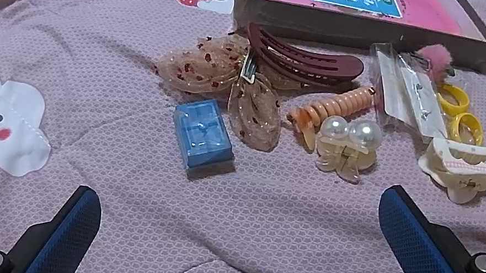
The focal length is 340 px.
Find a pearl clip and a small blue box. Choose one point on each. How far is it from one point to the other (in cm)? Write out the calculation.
Pearl clip: at (346, 146), depth ≈ 21.8 cm
Small blue box: at (204, 139), depth ≈ 21.0 cm
Offset across the image ≈ 9.4 cm
Depth offset = 21.8 - 21.0 = 0.8 cm
Total distance = √(offset across the image² + depth offset²) = √(9.4² + 0.8²) = 9.4 cm
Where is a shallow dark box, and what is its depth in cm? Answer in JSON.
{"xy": [354, 25], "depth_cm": 30.2}
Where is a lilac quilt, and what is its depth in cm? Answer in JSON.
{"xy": [106, 33], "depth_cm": 29.6}
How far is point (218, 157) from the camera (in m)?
0.210
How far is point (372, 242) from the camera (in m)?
0.190
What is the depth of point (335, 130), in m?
0.223
